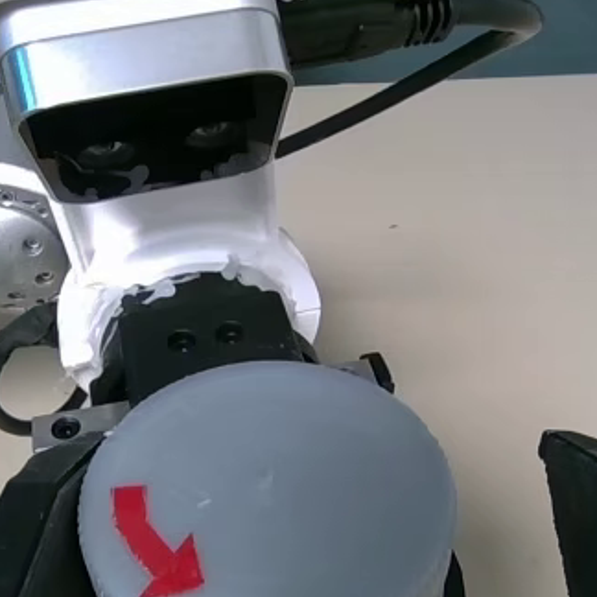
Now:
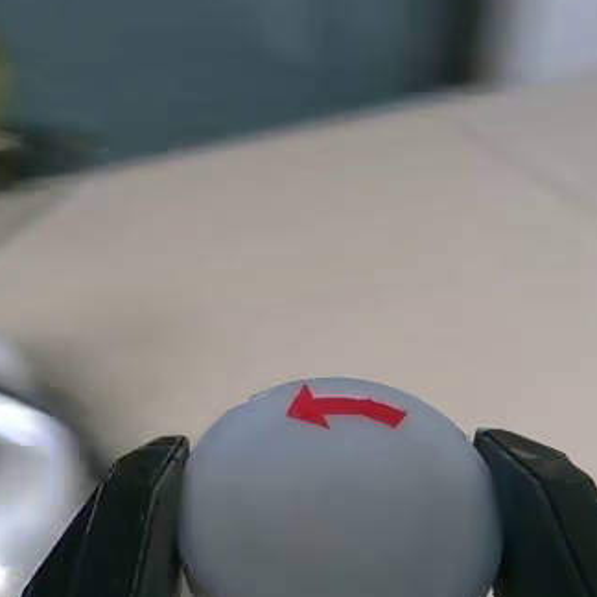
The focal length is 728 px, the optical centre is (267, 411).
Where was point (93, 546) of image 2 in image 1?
on the gripper
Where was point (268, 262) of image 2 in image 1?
[577, 219]
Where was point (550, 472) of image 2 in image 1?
on the gripper
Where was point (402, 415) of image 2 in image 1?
moved
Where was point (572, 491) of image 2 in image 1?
on the gripper
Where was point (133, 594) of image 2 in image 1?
on the gripper
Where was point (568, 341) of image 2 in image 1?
out of view
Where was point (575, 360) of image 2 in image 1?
out of view
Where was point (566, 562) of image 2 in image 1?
on the gripper
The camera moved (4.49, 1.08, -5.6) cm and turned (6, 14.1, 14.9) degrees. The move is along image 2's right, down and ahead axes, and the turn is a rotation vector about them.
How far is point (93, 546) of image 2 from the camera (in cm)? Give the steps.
Same point in image 1: it moves with the camera, so can't triangulate
Depth ≈ 9.1 cm
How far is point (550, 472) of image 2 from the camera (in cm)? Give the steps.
Same point in image 1: it moves with the camera, so can't triangulate
Depth ≈ 10.5 cm
